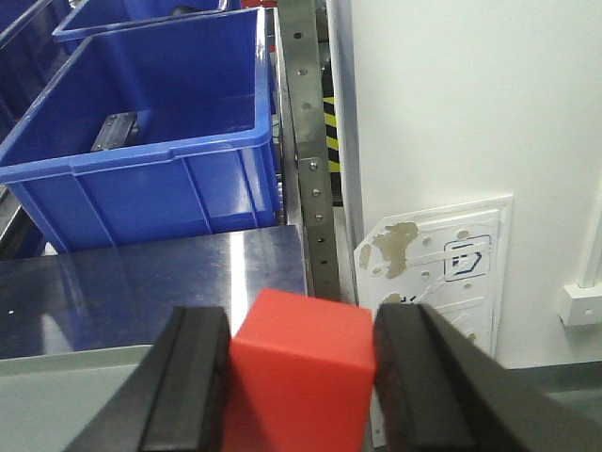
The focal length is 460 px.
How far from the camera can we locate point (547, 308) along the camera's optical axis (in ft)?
3.501

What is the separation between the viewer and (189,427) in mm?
71

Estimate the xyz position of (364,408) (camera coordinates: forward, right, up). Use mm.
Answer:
(99, 13, -43)

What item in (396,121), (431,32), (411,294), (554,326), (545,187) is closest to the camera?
(431,32)

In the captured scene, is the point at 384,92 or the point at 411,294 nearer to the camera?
the point at 384,92

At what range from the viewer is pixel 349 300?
1.070 m

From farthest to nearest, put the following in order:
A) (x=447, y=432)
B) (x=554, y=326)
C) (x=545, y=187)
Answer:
1. (x=554, y=326)
2. (x=545, y=187)
3. (x=447, y=432)

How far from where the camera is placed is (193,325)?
0.096 meters

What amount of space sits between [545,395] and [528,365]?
4.138 ft

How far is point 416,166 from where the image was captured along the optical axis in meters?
0.880

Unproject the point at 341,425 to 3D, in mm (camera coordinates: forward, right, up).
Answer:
(99, 8, -46)

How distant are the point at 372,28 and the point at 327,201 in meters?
0.288

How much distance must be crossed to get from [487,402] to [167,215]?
0.614 metres

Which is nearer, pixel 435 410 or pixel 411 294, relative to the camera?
pixel 435 410

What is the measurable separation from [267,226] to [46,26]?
89.4cm

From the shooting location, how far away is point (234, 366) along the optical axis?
0.094 metres

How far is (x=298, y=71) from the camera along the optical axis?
2.252 ft

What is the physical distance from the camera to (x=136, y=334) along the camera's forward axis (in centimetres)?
51.3

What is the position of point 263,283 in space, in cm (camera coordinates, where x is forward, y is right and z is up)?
(54.9, -4.7, -9.2)

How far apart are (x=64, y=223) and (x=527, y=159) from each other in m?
0.779

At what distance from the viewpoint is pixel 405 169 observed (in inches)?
34.75

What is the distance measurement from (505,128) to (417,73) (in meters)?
0.194

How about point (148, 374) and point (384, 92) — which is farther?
point (384, 92)
